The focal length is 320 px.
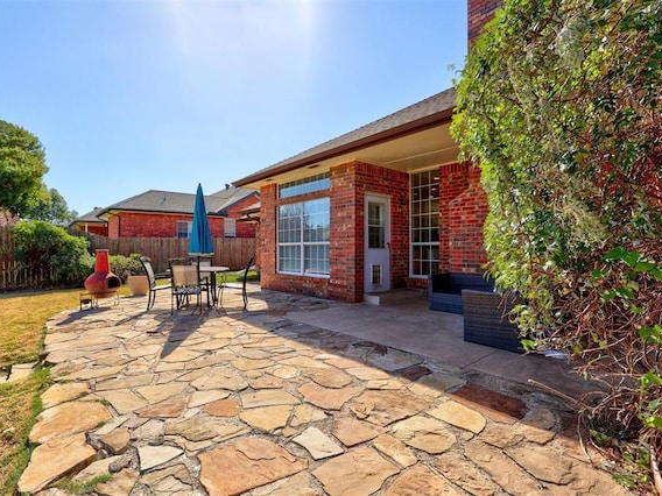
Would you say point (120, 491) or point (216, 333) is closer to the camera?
point (120, 491)

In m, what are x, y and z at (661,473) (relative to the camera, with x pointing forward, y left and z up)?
(1.70, -1.70, -1.16)

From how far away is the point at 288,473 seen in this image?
1809mm

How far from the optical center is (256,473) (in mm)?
1800

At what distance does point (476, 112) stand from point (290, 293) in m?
7.30

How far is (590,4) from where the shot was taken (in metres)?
1.50

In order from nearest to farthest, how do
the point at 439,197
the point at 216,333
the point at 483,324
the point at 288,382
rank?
the point at 288,382 < the point at 483,324 < the point at 216,333 < the point at 439,197

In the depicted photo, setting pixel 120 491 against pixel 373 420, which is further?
pixel 373 420

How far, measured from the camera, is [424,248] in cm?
812

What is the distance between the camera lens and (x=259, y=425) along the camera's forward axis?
7.58 feet

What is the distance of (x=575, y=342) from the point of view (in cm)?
185

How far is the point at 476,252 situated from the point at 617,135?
4.94 m

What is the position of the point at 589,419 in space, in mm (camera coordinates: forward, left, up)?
(2332, -1828, -1222)

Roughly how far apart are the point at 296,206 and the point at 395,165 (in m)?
2.84

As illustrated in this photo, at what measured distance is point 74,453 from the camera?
6.44 feet

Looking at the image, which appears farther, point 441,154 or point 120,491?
point 441,154

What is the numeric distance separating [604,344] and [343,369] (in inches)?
89.2

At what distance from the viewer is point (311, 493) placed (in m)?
1.66

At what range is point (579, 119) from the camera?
67.0 inches

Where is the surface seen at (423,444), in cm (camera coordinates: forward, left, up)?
(210, -60, -128)

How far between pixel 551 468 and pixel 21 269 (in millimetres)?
14092

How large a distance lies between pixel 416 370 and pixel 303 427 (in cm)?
149

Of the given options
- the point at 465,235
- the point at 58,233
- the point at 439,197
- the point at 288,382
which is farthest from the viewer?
the point at 58,233
